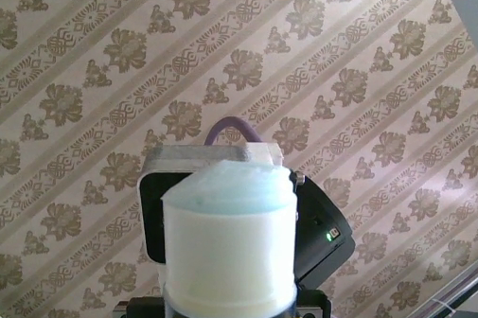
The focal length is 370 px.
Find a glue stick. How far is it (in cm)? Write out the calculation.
Location: (229, 292)
Edges: (164, 296), (295, 296)
Apparent size = 295 - 164 = 131 px
Real size ≈ 2.4 cm
Distance = focal length · real size / apparent size = 370 · 2.4 / 131 = 6.8 cm
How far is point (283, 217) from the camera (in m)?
0.063
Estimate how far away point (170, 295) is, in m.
0.067
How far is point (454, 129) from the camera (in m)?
0.709
